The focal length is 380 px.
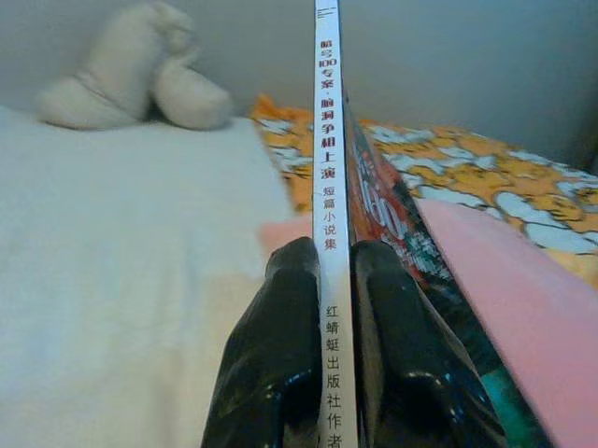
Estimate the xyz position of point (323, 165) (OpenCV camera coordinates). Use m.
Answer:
(0.006, -0.017, 0.109)

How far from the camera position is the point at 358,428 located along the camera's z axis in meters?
0.07

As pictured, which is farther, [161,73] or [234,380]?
[161,73]

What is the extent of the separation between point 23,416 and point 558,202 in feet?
2.95

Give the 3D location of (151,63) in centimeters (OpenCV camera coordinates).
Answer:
(-38.7, -41.9, 98.4)

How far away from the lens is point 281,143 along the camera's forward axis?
3.137 feet

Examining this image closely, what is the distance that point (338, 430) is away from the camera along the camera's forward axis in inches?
2.91

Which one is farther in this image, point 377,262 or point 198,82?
point 198,82

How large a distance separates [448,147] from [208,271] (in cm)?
88.0

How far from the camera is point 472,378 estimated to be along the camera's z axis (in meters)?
0.06

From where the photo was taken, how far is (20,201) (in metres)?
0.58

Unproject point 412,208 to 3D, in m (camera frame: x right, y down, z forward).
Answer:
(0.056, -0.009, 0.194)

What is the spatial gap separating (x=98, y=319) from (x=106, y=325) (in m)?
0.01

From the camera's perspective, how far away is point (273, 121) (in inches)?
45.25

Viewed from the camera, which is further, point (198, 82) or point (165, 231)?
point (198, 82)

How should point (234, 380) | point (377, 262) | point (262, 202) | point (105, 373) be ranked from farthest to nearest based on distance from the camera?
point (262, 202) → point (105, 373) → point (377, 262) → point (234, 380)

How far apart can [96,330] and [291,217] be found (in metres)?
0.33

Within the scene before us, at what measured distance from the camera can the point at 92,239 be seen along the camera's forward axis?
0.50m

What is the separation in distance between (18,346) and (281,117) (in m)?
1.01

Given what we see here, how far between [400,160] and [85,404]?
0.82 metres

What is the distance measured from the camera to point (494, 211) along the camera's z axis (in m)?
0.70

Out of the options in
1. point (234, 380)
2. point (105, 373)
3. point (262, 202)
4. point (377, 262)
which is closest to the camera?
point (234, 380)

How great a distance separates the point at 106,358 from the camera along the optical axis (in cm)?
33.0
